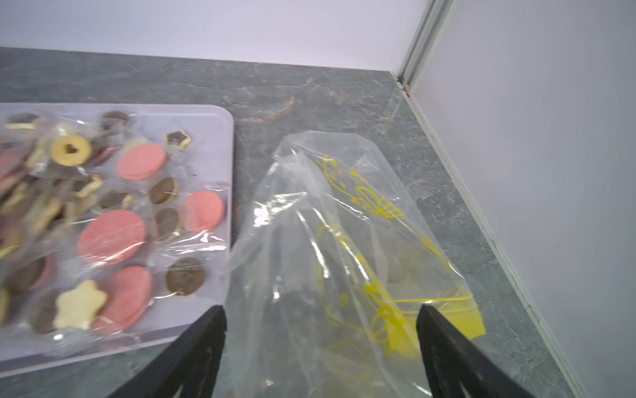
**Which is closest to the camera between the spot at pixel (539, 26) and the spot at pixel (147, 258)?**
The spot at pixel (147, 258) sits closer.

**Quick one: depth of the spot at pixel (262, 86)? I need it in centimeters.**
38.5 centimetres or so.

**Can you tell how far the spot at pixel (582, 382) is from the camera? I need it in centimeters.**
I'd estimate 21.1 centimetres.

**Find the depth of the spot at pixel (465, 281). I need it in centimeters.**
Close to 24.7 centimetres.

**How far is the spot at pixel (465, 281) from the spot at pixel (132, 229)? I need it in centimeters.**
Around 33.8 centimetres, point to point.

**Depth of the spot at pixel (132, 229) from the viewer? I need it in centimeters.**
Its depth is about 19.8 centimetres.

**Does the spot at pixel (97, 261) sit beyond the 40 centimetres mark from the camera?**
nope

